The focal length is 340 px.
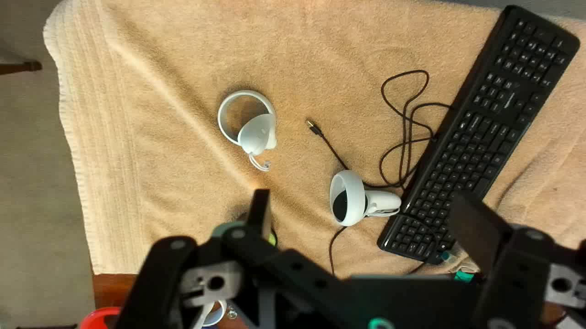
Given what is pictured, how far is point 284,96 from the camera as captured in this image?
0.553m

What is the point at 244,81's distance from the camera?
1.784 ft

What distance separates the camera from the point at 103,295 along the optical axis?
26.92 inches

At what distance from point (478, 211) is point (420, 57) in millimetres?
461

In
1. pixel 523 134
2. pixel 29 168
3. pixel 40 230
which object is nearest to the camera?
pixel 523 134

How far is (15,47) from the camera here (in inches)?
48.29

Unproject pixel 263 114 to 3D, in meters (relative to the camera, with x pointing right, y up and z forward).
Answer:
(-0.052, 0.080, 0.529)

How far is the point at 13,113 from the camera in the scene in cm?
131.5

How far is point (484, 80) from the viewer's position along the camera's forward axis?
533mm

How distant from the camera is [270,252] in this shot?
3.92 inches

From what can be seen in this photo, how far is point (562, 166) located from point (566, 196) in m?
0.063

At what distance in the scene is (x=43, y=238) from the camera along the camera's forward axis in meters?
1.516

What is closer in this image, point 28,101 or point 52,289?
point 28,101

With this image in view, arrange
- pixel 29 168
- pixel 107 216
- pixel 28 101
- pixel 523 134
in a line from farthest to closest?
1. pixel 29 168
2. pixel 28 101
3. pixel 107 216
4. pixel 523 134

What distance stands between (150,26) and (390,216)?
1.699 ft

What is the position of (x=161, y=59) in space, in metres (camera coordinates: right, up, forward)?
(-0.211, 0.169, 0.530)

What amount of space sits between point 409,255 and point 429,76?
0.330m

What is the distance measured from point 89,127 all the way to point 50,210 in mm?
1179

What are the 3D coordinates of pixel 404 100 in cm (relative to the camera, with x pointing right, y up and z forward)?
(18.1, 10.9, 55.9)

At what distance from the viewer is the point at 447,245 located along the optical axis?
63.7 centimetres

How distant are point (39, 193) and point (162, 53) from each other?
1.302 metres

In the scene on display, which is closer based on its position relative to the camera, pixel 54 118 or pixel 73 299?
pixel 54 118

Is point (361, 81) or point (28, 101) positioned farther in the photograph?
point (28, 101)
